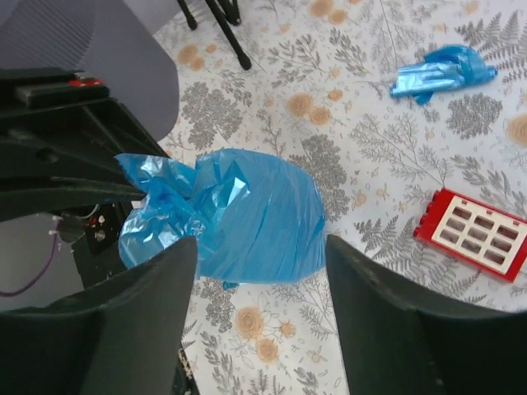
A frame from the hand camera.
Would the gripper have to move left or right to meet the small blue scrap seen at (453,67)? right
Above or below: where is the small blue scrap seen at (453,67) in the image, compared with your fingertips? above
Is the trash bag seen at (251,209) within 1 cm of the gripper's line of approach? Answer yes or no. no
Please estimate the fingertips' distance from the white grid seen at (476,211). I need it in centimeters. roughly 29.4 cm
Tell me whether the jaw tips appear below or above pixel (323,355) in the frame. above
